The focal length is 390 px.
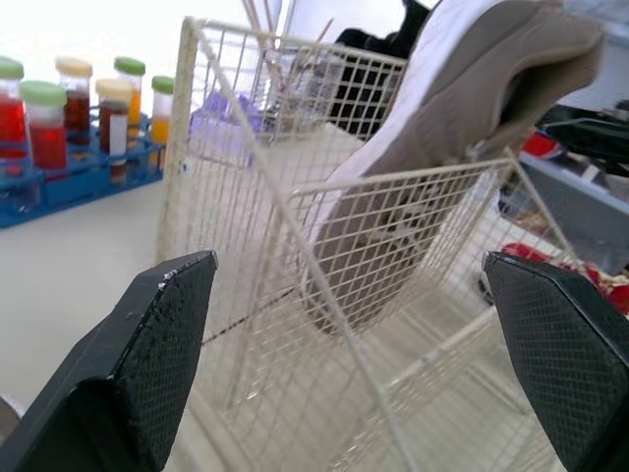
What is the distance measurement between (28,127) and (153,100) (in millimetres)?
143

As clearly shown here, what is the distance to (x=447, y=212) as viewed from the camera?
297mm

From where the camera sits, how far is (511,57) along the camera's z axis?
0.207 metres

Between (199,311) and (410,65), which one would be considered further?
(410,65)

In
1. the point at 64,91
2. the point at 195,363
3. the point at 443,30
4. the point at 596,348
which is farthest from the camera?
the point at 64,91

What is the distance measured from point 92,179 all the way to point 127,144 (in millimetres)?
56

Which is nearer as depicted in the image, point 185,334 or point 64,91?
point 185,334

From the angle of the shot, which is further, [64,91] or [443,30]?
[64,91]

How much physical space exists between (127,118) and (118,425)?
41.9 cm

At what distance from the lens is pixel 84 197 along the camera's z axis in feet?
1.318

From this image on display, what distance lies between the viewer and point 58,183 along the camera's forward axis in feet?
1.218

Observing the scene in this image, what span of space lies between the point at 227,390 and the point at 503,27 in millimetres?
278

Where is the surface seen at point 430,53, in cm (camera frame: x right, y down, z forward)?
(6.8, -10.7, 22.8)

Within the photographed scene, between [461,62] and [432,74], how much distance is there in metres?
0.016

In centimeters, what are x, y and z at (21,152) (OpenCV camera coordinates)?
(-27.8, -7.8, 36.1)

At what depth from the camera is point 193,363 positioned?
8.4 centimetres

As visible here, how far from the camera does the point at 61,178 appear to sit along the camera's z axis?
0.372 meters

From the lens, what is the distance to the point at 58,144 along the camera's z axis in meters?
0.357

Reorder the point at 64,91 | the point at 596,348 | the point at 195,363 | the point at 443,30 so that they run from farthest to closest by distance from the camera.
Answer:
1. the point at 64,91
2. the point at 443,30
3. the point at 195,363
4. the point at 596,348

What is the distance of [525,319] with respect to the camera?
83 mm

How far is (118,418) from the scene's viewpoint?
0.191ft

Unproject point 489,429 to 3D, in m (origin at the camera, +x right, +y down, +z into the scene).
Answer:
(0.142, 0.159, 0.314)

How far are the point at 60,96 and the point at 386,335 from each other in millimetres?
366
